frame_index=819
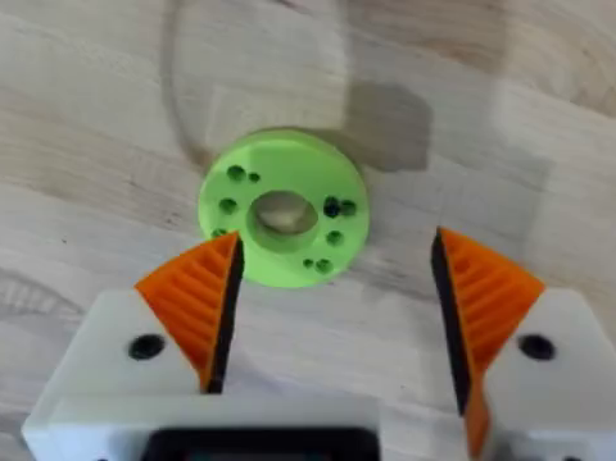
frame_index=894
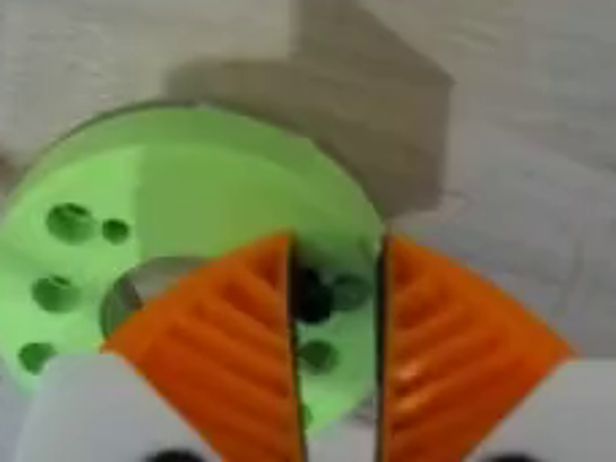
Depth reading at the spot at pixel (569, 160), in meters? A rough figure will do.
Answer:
0.21 m.
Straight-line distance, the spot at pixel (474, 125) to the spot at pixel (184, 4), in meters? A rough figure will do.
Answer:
0.06 m.
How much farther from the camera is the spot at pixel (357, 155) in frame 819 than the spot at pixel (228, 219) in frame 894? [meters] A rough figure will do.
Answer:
0.04 m.
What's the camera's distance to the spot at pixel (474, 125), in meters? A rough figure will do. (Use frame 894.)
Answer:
0.21 m.
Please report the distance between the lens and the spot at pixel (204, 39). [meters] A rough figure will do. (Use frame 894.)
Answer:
0.20 m.
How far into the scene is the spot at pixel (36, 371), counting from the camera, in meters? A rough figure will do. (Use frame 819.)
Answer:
0.35 m.
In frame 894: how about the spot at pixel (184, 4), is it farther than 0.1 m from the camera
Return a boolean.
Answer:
True
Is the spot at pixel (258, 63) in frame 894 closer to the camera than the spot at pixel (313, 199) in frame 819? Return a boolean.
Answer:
True
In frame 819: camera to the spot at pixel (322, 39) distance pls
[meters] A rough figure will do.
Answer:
0.22 m.
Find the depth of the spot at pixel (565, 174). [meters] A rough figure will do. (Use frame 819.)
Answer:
0.24 m.
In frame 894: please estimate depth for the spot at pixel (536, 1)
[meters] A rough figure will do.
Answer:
0.19 m.
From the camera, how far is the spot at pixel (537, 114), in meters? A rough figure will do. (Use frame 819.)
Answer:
0.23 m.
